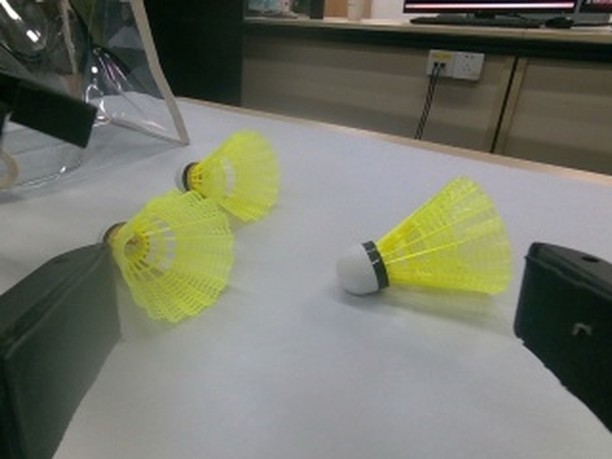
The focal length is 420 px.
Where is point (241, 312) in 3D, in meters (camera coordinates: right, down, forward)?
(-0.033, 0.043, 0.213)

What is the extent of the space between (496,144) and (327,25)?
772 mm

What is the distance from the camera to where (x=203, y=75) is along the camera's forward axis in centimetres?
130.9

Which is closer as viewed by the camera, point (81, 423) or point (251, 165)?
point (81, 423)

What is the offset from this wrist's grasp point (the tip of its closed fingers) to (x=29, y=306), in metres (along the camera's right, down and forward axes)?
(-0.040, 0.005, -0.057)

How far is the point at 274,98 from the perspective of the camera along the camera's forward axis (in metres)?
1.863

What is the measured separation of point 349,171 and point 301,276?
0.175 meters

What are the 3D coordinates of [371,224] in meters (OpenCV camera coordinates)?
(0.047, -0.003, 0.303)

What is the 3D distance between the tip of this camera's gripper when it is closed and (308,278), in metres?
0.133

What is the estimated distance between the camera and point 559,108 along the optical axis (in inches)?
54.17

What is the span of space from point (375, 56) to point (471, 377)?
158.5 cm

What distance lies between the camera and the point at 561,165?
1430 mm

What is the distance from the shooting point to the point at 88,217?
0.972 ft

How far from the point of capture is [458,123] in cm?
153.5

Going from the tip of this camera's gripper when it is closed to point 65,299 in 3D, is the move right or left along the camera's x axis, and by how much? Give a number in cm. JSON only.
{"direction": "left", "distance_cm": 3.8}

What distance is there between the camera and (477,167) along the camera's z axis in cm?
42.0

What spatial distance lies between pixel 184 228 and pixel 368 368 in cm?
11.5

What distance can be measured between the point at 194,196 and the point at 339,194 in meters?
0.165

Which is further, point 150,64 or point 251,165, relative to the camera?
point 150,64

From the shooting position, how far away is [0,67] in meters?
0.200

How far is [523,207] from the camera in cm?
34.1

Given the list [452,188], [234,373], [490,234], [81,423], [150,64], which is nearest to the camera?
[81,423]

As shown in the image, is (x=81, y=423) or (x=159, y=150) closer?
(x=81, y=423)

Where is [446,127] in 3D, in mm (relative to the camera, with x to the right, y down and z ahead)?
(513, -376, 1558)

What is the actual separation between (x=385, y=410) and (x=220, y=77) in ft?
4.498

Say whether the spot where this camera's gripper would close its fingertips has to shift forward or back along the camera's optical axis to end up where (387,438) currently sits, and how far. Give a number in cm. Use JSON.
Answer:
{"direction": "forward", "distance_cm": 4.2}

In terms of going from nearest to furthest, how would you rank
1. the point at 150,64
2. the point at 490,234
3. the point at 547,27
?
the point at 490,234
the point at 150,64
the point at 547,27
